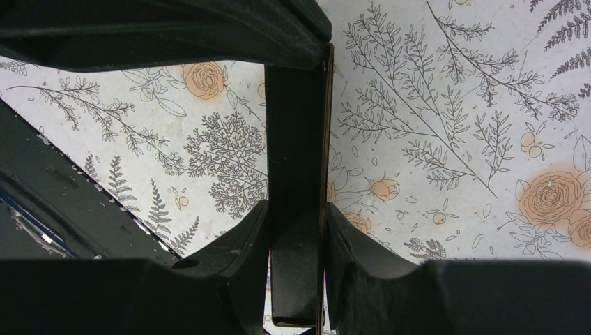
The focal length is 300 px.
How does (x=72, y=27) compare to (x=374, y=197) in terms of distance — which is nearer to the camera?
(x=72, y=27)

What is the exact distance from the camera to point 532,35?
181 mm

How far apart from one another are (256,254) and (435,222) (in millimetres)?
174

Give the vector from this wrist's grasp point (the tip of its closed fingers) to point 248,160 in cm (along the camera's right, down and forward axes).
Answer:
(-3.4, -2.6, 6.2)

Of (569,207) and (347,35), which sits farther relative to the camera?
(569,207)

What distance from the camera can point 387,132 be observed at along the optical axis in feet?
0.661

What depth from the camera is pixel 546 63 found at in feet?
0.606

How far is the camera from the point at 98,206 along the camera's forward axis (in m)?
0.227

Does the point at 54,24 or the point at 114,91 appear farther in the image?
the point at 114,91

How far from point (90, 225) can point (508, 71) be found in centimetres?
31.4

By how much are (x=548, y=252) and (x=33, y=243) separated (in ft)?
1.294

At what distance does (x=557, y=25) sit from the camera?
178mm

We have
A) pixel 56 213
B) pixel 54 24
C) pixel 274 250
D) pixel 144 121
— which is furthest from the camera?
pixel 56 213

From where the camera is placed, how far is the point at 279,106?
119mm

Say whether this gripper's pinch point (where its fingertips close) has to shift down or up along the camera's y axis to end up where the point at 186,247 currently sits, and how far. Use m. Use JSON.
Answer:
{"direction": "down", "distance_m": 0.041}

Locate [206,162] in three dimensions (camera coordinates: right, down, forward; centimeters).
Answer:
(-6.5, -0.6, 21.4)

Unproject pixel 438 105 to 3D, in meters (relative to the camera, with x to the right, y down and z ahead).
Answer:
(0.091, -0.042, 0.195)

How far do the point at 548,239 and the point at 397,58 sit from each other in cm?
17.2

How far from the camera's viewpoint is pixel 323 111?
0.116 meters

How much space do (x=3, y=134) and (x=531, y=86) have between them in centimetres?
36.1

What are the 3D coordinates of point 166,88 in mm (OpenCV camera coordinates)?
(-88, -55, 200)

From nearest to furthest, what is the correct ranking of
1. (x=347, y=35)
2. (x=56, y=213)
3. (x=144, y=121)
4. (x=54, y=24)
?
(x=54, y=24) < (x=347, y=35) < (x=144, y=121) < (x=56, y=213)

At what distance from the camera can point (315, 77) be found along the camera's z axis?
11.2 cm

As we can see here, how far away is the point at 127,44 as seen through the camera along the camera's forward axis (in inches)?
3.30

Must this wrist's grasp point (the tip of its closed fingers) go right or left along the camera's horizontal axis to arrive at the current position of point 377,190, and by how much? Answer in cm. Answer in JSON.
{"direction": "right", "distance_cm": 5.7}

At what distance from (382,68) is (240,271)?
0.543ft

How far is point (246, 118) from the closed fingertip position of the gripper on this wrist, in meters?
0.084
